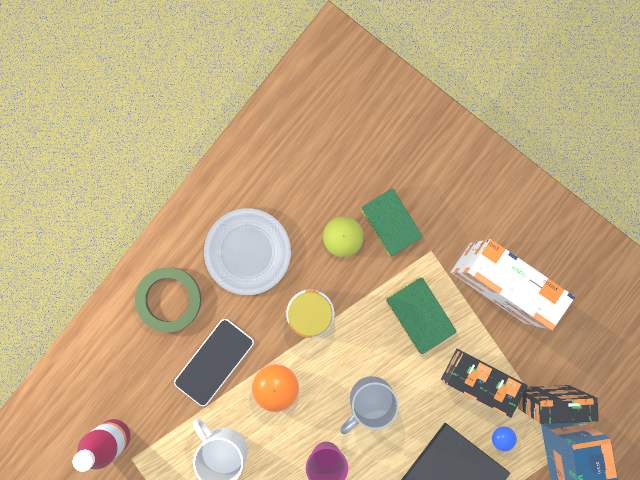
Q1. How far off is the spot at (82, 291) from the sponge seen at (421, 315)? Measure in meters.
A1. approximately 1.00 metres

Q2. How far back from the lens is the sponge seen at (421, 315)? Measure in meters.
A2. approximately 1.72 metres

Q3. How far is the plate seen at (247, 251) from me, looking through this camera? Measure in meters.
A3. approximately 1.74 metres

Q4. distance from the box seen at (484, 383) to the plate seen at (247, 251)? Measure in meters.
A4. approximately 0.46 metres

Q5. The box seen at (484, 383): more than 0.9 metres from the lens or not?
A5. yep

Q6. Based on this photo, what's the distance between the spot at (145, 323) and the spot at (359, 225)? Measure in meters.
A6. approximately 0.40 metres

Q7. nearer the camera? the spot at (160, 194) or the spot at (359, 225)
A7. the spot at (359, 225)

